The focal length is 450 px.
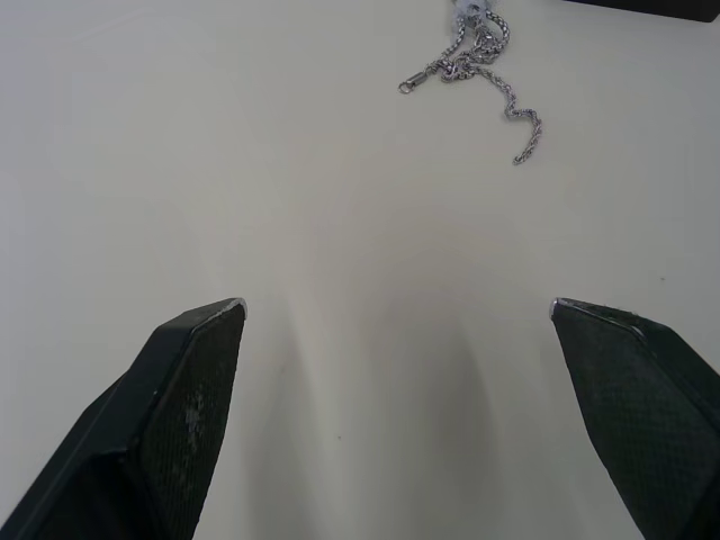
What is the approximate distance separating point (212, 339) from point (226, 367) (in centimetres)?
1.1

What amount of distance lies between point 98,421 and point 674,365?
82mm

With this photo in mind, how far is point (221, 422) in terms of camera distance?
0.082m

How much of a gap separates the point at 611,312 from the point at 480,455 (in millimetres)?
55

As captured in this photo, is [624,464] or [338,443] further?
[338,443]

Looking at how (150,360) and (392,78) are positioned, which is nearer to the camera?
(150,360)

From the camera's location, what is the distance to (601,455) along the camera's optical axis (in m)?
0.081

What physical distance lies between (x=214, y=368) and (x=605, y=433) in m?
0.071

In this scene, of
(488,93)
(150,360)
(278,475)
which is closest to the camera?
(150,360)

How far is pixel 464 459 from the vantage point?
0.116m

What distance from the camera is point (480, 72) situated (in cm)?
16.9

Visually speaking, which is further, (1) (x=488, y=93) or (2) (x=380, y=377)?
(1) (x=488, y=93)

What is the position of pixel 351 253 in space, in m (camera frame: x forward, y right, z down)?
(0.142, -0.003, -0.005)

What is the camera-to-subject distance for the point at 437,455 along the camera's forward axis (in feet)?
0.386

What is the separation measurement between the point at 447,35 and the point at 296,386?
14.7cm

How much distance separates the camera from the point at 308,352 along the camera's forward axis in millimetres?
131

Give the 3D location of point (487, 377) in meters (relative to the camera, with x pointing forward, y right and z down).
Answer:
(0.124, 0.035, 0.030)

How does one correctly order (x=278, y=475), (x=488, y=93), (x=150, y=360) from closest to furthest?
1. (x=150, y=360)
2. (x=278, y=475)
3. (x=488, y=93)

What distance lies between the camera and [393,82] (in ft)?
0.561

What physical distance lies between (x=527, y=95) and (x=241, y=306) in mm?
133

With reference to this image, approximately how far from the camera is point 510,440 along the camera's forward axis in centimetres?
11.6

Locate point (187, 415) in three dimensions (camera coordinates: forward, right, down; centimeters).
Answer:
(6.7, -2.7, 2.2)

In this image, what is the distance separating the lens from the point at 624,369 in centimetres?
7.4
